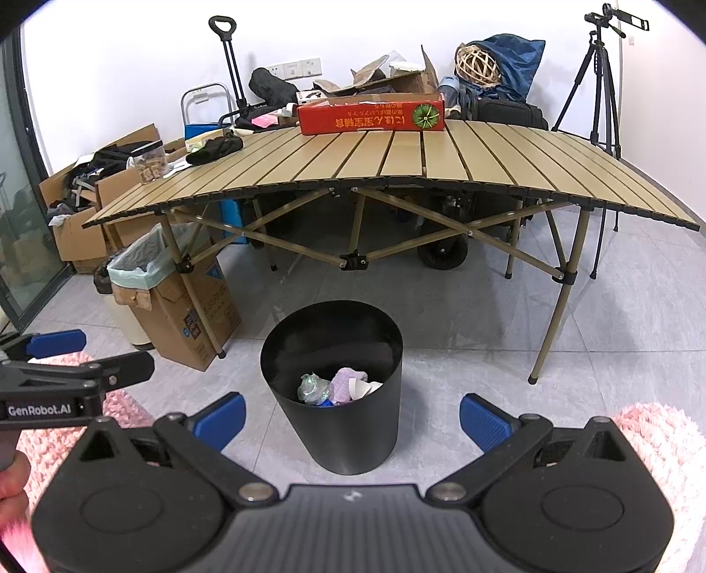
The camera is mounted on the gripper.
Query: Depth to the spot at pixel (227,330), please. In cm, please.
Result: 92.9 centimetres from the camera.
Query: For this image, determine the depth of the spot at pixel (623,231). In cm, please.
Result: Maybe 121.9 centimetres.
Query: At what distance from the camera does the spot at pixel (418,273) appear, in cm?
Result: Estimated at 107.6 centimetres.
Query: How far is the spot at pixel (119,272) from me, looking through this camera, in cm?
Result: Maybe 64.6 centimetres.
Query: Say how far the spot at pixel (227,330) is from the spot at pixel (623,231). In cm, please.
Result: Roughly 184.8 centimetres.
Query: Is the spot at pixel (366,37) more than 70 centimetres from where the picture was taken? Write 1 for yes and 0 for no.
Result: 1
